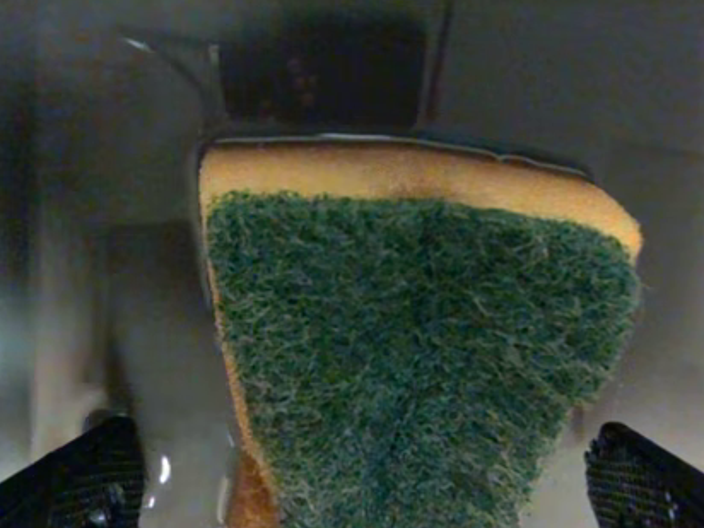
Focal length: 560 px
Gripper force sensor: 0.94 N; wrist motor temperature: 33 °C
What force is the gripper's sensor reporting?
The gripper's force sensor reports 0.94 N.
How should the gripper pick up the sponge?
Squeeze it gently by its sides.
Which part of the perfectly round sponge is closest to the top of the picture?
It isn't round; its straight-ish wide end is nearest the top.
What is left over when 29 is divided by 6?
A remainder of 5
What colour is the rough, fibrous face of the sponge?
The rough face is dark green.
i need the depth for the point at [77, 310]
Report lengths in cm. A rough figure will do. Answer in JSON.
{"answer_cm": 9}
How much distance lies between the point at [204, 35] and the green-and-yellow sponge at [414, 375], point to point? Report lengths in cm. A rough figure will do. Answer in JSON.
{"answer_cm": 6}
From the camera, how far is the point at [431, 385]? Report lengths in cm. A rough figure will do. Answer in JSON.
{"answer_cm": 8}
